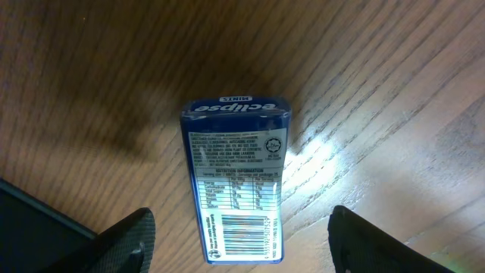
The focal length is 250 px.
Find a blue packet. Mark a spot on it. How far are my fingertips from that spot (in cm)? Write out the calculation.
Where the fingertips would meet: pixel (239, 225), depth ≈ 9.5 cm
Blue packet: pixel (235, 126), depth ≈ 8.3 cm
Ahead = object depth − fingertip depth = 8.3 − 9.5 = -1.2 cm
Right of the fingertips ≈ -0.1 cm
Down from the fingertips ≈ -3.8 cm
Distance = √(ahead² + right² + down²) = √((-1.2)² + (-0.1)² + (-3.8)²) = 4.0 cm
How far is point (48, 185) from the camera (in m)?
0.122
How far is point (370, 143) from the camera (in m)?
0.115
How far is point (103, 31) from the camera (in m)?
0.092
